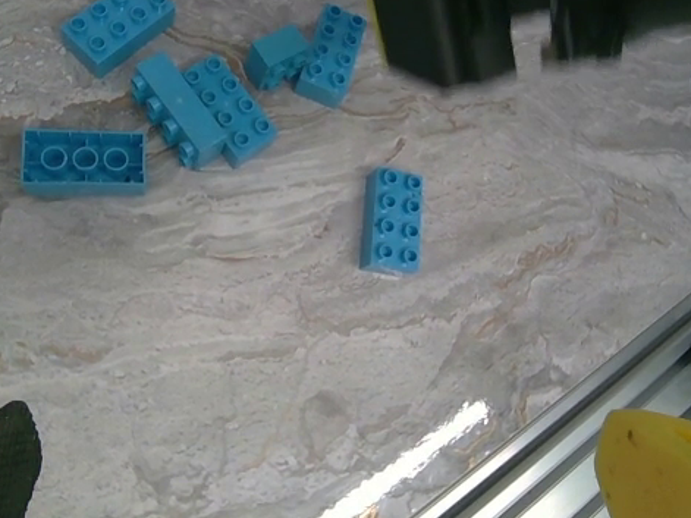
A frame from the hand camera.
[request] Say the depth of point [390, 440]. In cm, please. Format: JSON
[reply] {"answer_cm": 34.8}
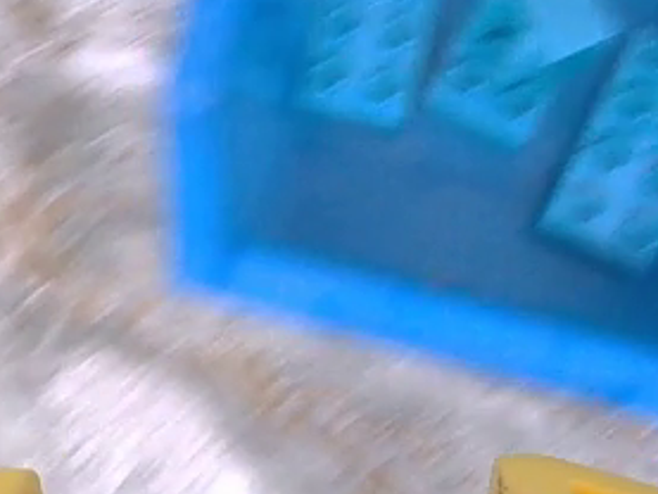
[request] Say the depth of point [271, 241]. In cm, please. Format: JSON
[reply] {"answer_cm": 28.2}
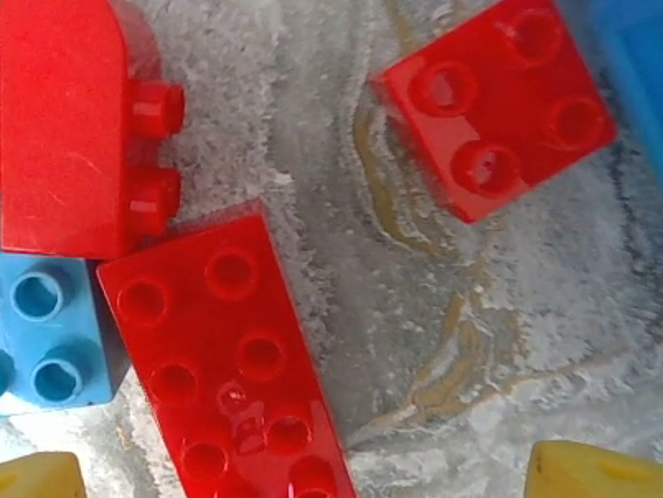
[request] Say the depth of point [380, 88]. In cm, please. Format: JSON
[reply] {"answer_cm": 12.8}
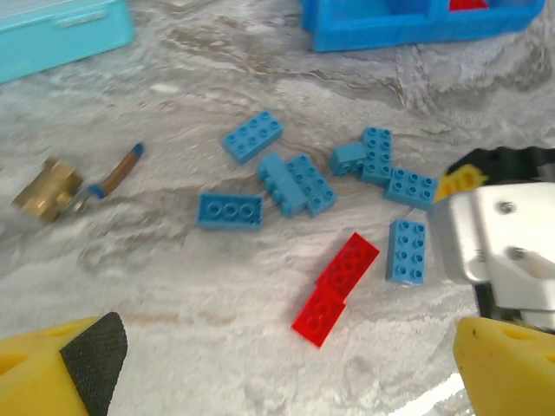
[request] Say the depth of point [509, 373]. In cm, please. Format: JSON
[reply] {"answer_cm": 7.0}
